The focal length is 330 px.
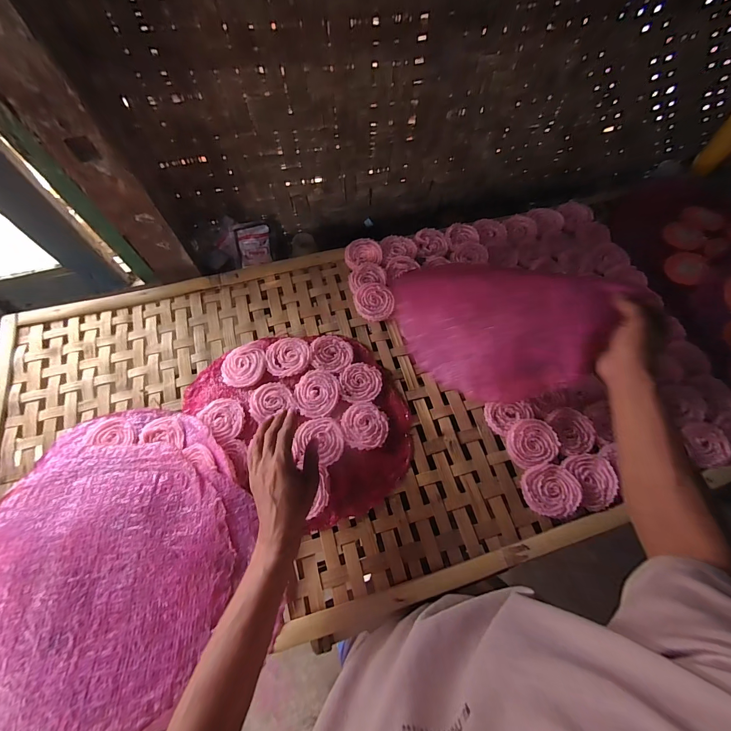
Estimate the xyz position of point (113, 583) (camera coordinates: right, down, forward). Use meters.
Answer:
(-0.316, 0.274, 0.409)

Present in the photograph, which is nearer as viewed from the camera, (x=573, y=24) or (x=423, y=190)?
(x=573, y=24)

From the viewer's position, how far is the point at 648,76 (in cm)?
65.5

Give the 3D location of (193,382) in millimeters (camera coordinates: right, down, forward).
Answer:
(-292, 28, 553)

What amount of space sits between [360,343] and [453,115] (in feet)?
1.614

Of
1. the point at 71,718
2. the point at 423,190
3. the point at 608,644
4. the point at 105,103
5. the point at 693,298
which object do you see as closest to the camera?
the point at 608,644

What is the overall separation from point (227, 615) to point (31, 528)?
0.306m

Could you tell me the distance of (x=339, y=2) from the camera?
46.4 cm

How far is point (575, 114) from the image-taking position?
2.288 ft

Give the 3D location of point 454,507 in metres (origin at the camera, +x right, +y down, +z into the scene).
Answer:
(0.130, 0.210, 0.479)

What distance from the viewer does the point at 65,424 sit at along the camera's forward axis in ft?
1.693

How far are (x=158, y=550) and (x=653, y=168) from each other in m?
1.358

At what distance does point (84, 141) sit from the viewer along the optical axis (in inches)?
18.49

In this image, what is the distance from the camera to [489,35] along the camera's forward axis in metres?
0.531

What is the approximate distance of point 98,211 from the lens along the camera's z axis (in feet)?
1.828

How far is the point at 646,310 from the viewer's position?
0.408 metres

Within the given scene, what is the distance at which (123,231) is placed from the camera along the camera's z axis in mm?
599

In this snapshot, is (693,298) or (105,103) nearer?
(105,103)

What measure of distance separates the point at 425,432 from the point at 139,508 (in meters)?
0.423

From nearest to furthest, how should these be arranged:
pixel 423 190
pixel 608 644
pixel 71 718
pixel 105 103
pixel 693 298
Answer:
pixel 608 644, pixel 71 718, pixel 105 103, pixel 693 298, pixel 423 190

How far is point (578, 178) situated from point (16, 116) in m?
1.111

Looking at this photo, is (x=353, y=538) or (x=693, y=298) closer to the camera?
(x=353, y=538)

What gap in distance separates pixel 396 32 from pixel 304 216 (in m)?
0.367
